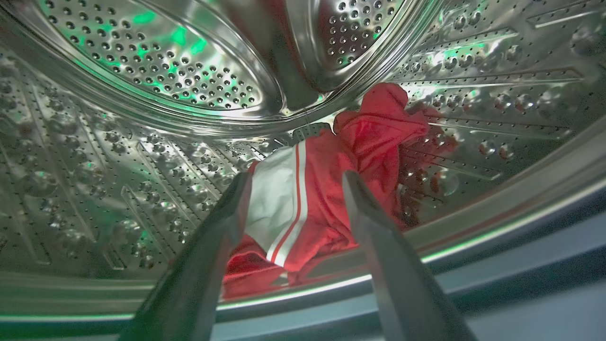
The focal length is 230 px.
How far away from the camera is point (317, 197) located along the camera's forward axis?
224mm

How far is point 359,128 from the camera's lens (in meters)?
0.267

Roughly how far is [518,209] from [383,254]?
0.341ft

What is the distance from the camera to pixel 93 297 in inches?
5.41

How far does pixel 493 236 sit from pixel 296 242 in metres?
0.137

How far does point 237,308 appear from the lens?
172 millimetres

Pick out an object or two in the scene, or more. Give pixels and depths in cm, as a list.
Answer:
- red clothes (331, 189): 22.0 cm

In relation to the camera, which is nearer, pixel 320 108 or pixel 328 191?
pixel 328 191

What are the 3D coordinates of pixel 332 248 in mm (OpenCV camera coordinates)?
(26, 70, 197)

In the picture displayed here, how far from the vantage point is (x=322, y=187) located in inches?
8.87

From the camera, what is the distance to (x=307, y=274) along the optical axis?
0.185 meters

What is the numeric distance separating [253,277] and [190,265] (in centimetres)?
13.6

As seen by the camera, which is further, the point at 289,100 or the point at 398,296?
the point at 289,100

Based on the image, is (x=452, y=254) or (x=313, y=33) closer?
(x=452, y=254)

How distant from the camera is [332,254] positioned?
7.57 inches

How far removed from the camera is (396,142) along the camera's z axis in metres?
0.258

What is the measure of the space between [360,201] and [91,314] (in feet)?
0.557

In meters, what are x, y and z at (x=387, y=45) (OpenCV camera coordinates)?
(0.126, -0.175, 0.339)
